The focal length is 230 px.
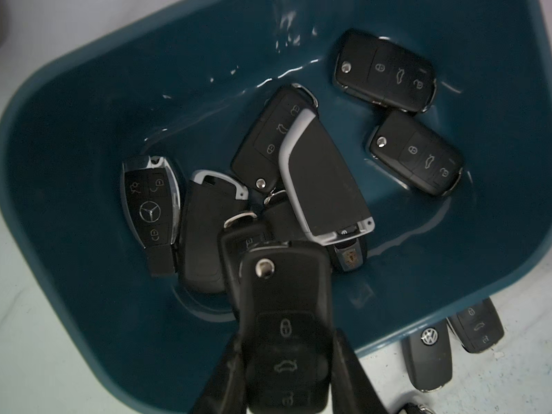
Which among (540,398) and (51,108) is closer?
(51,108)

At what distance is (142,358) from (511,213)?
0.214m

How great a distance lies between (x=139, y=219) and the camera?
0.473ft

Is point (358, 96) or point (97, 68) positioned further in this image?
point (358, 96)

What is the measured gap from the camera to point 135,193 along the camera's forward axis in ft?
0.465

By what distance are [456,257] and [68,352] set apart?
272mm

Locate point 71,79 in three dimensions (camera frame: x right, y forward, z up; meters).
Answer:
(-0.084, 0.097, 0.049)

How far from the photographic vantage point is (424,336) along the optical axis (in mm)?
166

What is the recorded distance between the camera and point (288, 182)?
133mm

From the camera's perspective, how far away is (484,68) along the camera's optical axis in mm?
126

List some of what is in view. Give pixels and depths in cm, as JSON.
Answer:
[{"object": "storage box", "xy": [52, 161], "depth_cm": 10.8}, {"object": "car key", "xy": [285, 286], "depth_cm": 7.8}]

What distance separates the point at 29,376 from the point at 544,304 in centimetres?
40.6

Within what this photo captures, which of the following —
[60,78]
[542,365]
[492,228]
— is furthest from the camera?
[542,365]

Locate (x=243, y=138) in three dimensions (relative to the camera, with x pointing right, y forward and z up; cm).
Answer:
(-2.1, 15.6, 4.3)

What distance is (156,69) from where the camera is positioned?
0.378 ft

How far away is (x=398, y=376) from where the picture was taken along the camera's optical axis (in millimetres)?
189

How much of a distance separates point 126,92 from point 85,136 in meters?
0.030

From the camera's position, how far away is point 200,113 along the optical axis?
0.152 metres
